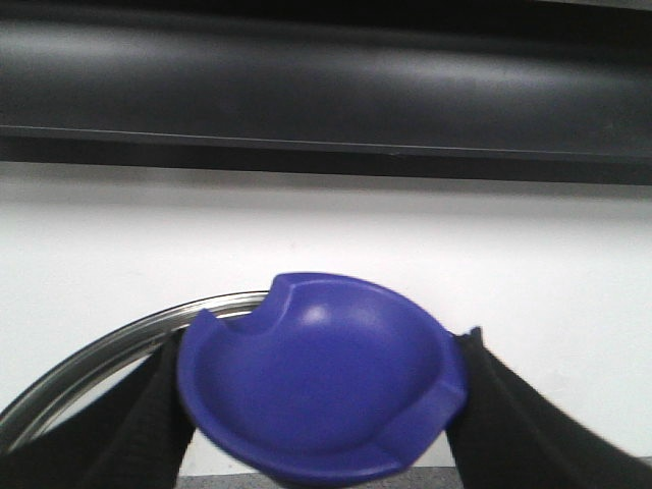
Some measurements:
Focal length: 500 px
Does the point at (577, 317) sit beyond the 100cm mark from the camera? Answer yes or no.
No

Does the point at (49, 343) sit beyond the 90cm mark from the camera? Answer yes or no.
No

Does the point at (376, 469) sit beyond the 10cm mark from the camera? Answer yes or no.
No

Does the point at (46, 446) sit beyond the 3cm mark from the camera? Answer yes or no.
Yes

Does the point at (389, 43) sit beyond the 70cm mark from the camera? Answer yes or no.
No

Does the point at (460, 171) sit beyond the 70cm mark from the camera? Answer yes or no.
No

